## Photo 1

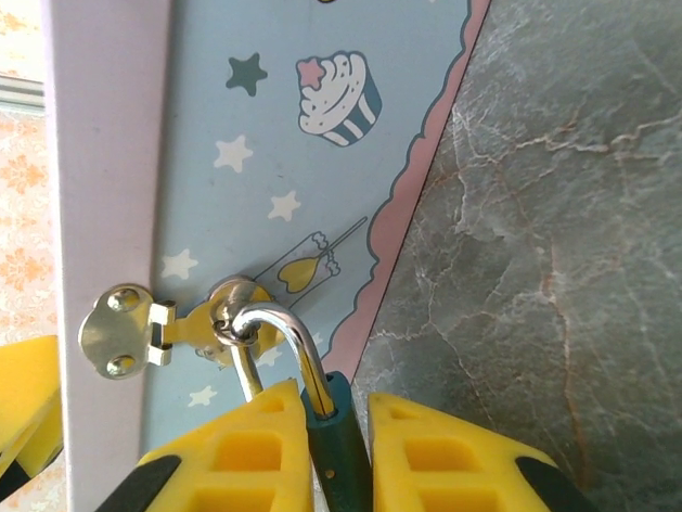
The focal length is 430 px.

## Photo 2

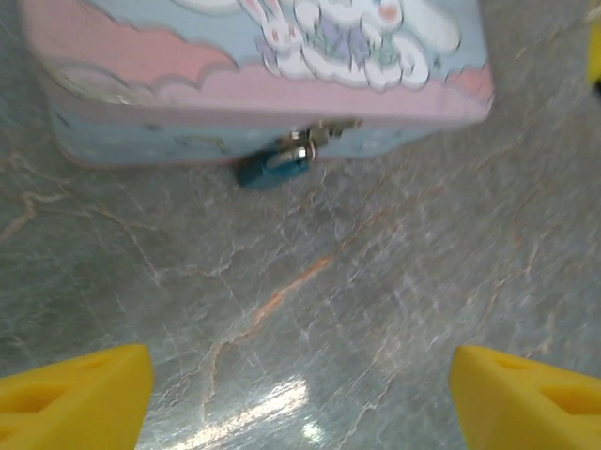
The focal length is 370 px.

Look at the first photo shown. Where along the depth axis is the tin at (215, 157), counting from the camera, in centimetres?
8.2 centimeters

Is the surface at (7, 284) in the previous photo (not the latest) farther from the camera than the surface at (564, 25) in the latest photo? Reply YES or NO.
YES

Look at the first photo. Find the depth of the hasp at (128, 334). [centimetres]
9.2 centimeters

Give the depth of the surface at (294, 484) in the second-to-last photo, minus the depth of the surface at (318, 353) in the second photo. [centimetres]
-13.2 centimeters

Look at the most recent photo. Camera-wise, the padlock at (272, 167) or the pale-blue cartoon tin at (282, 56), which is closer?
the pale-blue cartoon tin

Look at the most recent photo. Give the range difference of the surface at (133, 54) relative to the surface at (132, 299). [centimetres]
-6.2 centimeters

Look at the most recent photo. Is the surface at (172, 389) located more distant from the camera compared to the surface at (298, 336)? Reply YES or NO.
NO

